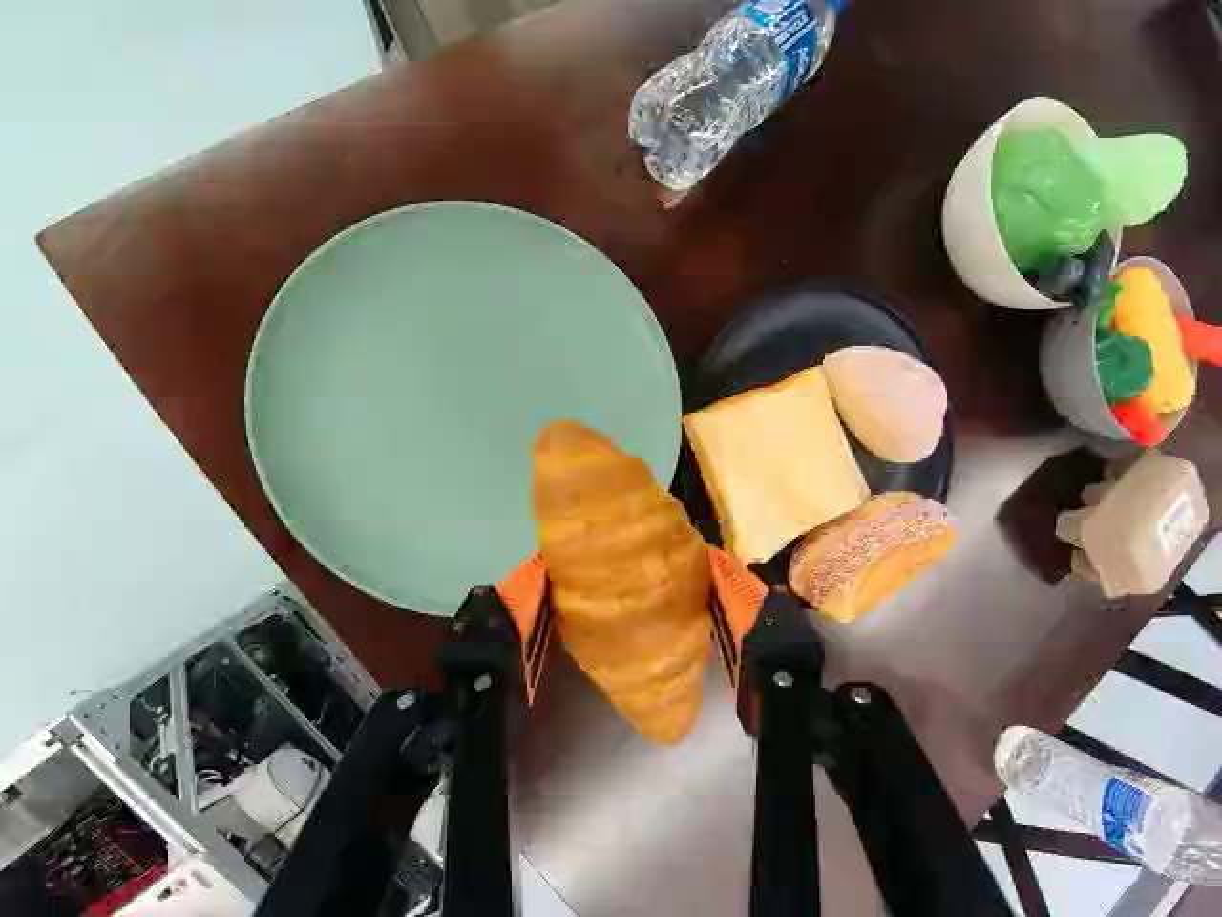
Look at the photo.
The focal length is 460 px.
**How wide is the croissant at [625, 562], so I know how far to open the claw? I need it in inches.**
2.3 inches

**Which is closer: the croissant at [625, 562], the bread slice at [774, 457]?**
The croissant

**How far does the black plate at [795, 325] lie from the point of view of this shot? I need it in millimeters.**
357 millimeters

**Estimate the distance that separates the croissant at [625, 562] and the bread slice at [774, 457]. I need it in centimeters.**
19.6 centimeters

